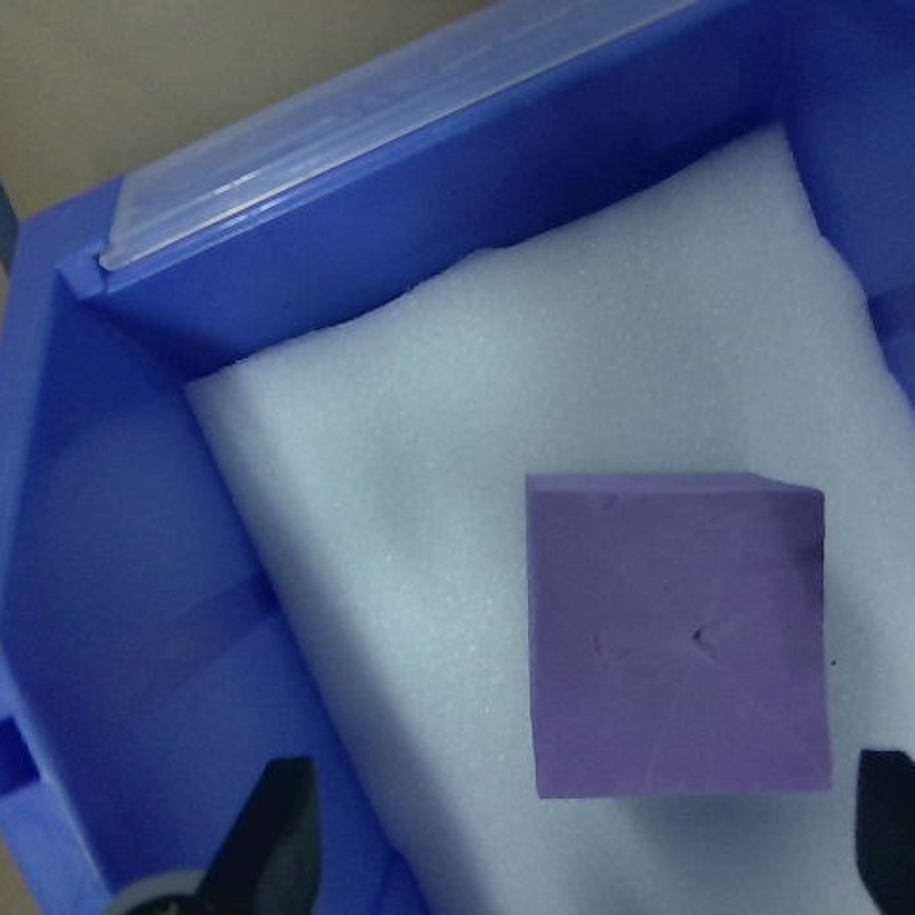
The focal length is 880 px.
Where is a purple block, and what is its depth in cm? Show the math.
Position in the image: (681, 631)
Endpoints: (531, 638), (822, 631)
Size in the image = √((822 − 531)² + (638 − 631)²) = 291 px
Actual size ≈ 5.6 cm
Distance = focal length × actual size / size in the image = 880 × 5.6 / 291 = 16.9 cm
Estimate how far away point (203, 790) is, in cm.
16.4
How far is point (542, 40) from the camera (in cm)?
19.5
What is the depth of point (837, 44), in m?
0.186
